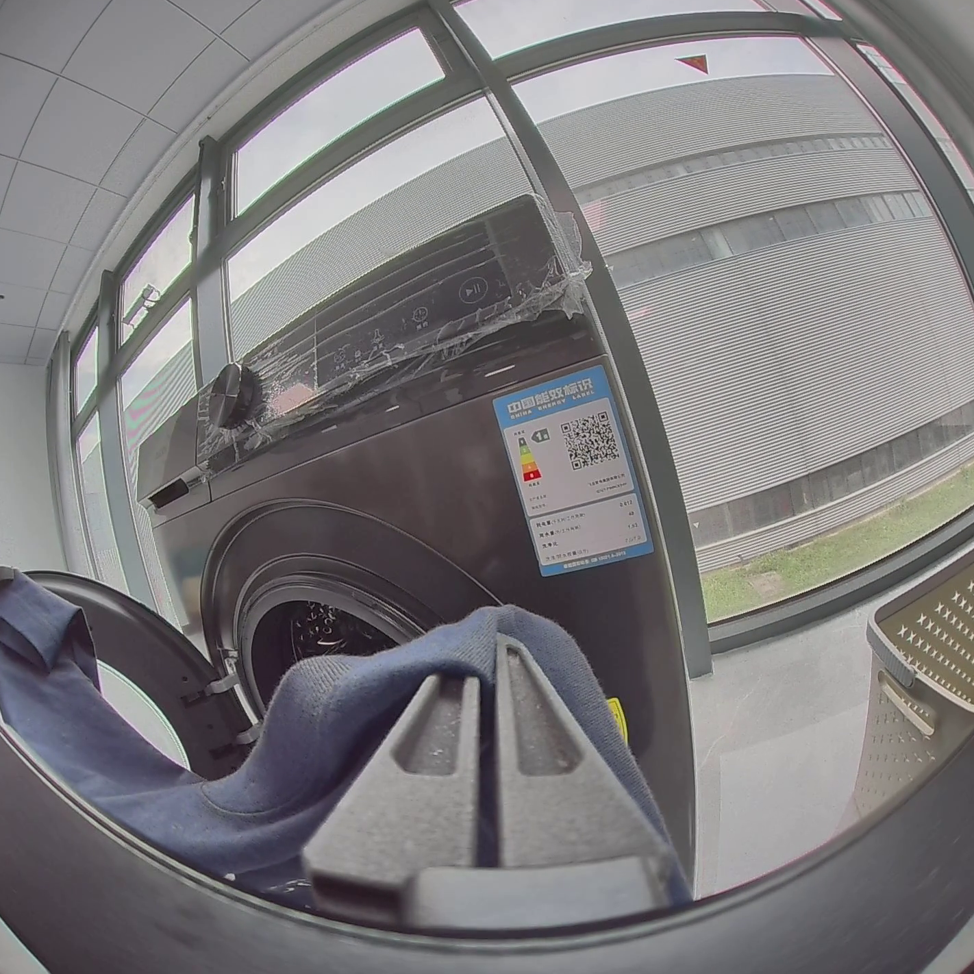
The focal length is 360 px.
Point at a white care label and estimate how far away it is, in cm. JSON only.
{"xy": [575, 477], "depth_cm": 19.8}
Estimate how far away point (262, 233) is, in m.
1.289
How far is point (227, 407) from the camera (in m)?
0.279
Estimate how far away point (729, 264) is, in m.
0.779
